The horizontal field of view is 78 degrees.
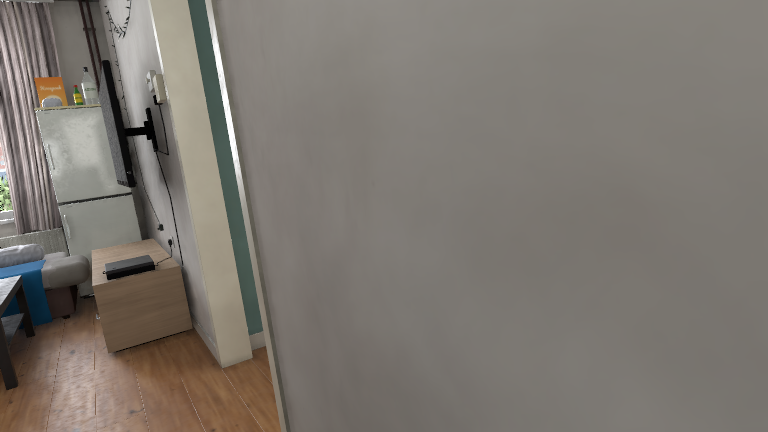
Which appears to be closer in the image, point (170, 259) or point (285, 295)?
point (285, 295)

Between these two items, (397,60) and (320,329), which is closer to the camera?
(397,60)

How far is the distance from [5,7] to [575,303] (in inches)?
220.31

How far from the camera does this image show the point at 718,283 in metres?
0.379

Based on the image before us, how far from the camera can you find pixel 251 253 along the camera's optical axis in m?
1.537

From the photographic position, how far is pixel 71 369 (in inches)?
108.47

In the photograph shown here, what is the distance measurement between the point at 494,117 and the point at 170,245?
3251mm

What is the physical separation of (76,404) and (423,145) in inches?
98.27

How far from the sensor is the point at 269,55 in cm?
110.6

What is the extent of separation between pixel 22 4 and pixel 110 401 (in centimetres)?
399.3

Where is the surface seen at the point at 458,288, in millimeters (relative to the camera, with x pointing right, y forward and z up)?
(105, 667, -102)

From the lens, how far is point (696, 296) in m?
0.395

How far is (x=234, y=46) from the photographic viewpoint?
1.316m

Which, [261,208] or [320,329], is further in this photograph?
[261,208]

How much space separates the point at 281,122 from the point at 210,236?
58.84 inches

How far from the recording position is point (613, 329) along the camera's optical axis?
1.536ft

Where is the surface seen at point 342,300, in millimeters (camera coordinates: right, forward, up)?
(-89, 1021, -182)

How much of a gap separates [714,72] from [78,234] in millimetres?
4824

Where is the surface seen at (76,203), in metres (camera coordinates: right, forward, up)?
(-2.694, 4.147, 0.109)

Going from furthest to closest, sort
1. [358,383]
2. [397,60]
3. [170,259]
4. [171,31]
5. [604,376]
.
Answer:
[170,259] > [171,31] > [358,383] > [397,60] > [604,376]

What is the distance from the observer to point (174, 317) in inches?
120.30

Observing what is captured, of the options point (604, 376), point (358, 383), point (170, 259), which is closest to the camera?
point (604, 376)

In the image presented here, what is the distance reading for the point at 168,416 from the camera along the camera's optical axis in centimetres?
210.4
